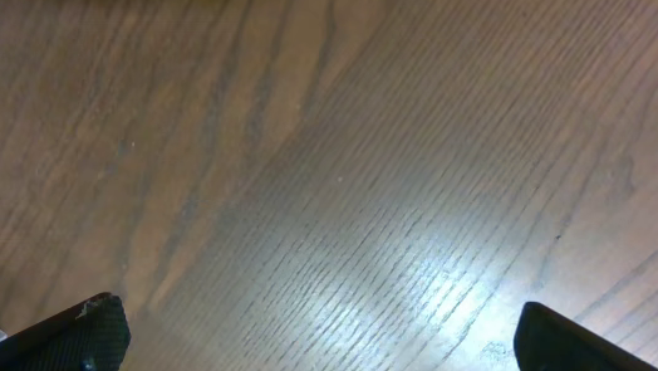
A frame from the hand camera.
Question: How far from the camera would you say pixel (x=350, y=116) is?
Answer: 214 millimetres

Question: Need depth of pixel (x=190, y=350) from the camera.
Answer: 241 millimetres

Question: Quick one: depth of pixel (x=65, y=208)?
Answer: 213 millimetres

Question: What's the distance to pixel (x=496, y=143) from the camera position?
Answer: 226 millimetres

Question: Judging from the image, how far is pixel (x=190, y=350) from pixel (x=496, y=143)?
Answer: 214 millimetres

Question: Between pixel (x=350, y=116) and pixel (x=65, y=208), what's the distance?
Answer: 160 millimetres

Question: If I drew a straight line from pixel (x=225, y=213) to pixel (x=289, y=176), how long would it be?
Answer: 41 millimetres

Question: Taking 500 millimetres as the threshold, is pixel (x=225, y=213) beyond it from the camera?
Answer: no

